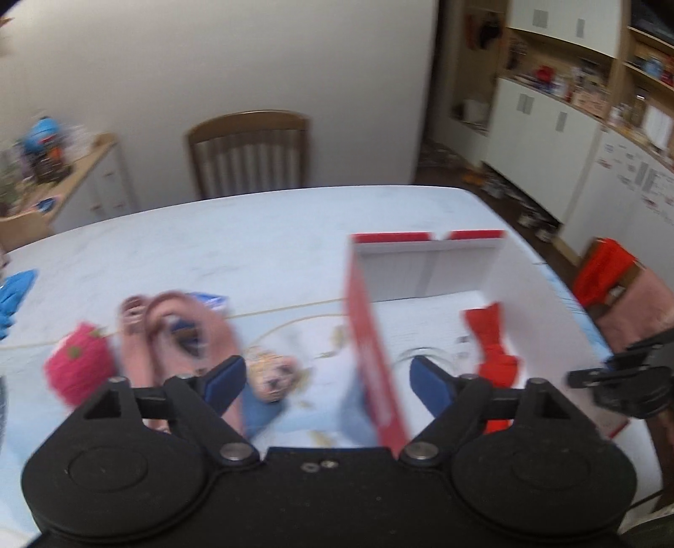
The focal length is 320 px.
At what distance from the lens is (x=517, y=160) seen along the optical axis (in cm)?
190.4

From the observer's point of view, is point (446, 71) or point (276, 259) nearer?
point (276, 259)

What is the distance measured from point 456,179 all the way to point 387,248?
7.852 ft

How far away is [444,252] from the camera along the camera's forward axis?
33.8 cm

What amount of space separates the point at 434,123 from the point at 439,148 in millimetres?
318

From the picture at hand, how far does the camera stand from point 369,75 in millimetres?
989

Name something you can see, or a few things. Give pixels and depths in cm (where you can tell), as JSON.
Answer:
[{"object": "blue cloth", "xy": [15, 295]}, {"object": "pink bag", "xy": [168, 329], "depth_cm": 29.5}, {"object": "small patterned toy", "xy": [274, 374], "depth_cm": 28.3}]

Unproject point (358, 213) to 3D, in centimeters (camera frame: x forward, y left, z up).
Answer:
(52.9, -4.6, 12.7)

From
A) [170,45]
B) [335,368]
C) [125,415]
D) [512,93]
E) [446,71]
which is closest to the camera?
[125,415]

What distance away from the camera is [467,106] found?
7.512ft

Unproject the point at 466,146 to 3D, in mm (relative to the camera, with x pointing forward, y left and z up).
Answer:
(2437, -1214, 1265)

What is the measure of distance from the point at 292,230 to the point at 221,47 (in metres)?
0.83

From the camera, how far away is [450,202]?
58.1 centimetres

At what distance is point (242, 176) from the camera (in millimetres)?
1106

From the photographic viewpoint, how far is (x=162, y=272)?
0.41 m

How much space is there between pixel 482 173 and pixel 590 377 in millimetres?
2580

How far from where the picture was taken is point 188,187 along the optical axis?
3.620 ft

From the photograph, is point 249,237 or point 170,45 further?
point 170,45
